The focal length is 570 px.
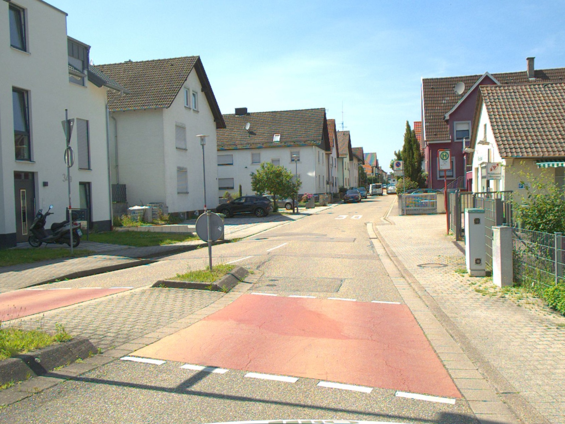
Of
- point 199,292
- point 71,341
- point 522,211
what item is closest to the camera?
point 71,341

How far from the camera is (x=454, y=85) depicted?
4844 centimetres

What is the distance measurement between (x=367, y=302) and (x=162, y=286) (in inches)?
151

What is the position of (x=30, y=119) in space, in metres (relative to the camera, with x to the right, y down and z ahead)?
(-9.09, -3.16, 20.59)

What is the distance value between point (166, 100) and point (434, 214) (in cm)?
1860

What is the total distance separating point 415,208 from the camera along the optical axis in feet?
125

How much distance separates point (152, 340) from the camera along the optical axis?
684cm

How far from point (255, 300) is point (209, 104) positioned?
3579cm

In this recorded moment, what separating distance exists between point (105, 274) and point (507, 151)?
55.7 feet

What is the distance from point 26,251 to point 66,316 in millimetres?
11899

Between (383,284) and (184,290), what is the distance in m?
3.94

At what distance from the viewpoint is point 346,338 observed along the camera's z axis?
273 inches

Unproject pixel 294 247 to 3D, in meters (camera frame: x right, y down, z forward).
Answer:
(0.41, 1.12, 19.13)

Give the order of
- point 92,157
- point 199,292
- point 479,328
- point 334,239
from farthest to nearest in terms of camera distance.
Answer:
point 92,157
point 334,239
point 199,292
point 479,328

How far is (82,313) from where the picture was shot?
8327 millimetres

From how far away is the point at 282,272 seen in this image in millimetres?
13043

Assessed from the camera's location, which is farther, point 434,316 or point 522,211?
point 522,211

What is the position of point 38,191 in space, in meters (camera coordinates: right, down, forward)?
(-8.92, -0.72, 20.82)

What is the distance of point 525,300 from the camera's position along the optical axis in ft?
30.2

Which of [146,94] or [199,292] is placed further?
[146,94]

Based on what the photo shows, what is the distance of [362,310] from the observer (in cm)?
875

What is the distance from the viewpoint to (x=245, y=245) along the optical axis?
2183cm

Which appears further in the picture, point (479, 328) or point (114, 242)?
point (114, 242)
